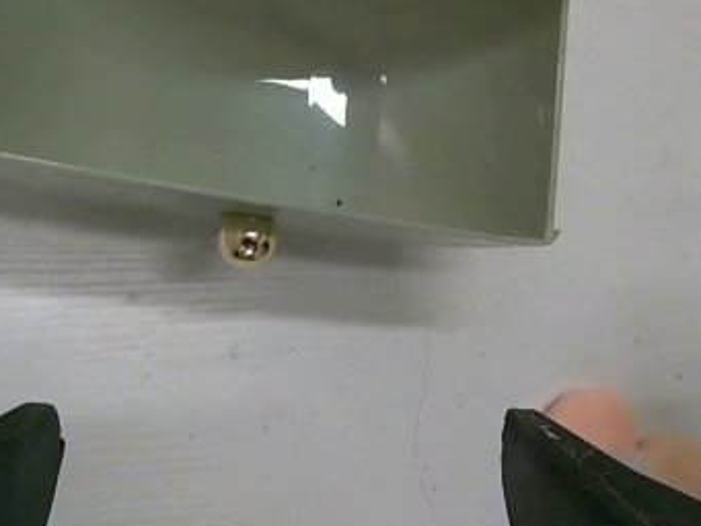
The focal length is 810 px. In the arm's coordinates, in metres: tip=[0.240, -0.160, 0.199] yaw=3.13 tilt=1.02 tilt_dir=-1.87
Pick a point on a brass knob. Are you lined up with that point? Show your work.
Brass knob: at (247, 239)
Where the gripper would land, going straight down: (95, 404)
Gap right in the picture ≈ 0.040 m
Gap up in the picture ≈ 0.058 m
Picture right, in the arm's axes = (cos(yaw), sin(yaw)) = (cos(3.13), sin(3.13)) = (-1.000, 0.012)
Picture up, in the arm's axes = (-sin(yaw), cos(yaw)) = (-0.012, -1.000)
Move = gap right × picture right + gap up × picture up = 0.040 × (-1.000, 0.012) + 0.058 × (-0.012, -1.000) = (-0.041, -0.058) m
Goal = tip + move = (0.240, -0.160) + (-0.041, -0.058) = (0.199, -0.218) m
Length of the move = √((-0.041)² + (-0.058)²) = 0.071 m
Lined up (within 0.02 m)? 0.071 ≥ 0.02, so no
